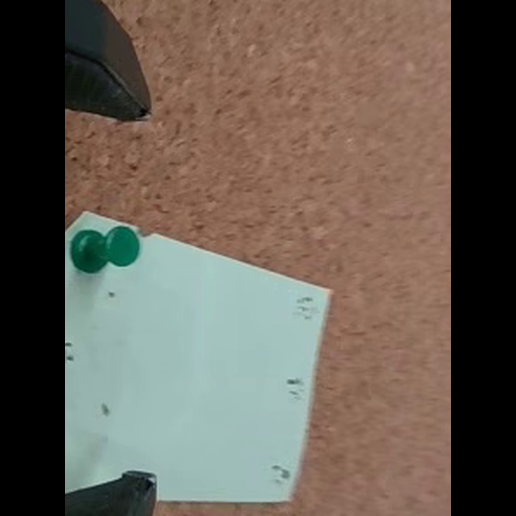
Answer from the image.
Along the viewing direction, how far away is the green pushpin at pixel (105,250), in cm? 10.9 centimetres
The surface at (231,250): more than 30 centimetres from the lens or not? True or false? False
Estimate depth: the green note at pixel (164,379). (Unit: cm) 13.1 centimetres
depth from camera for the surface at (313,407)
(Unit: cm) 16.5 centimetres
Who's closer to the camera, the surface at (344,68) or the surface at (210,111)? The surface at (210,111)
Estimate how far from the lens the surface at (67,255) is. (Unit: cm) 11.4 centimetres
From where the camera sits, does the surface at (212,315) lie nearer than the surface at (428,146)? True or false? True
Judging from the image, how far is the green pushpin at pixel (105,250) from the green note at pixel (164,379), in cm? 3.3 centimetres
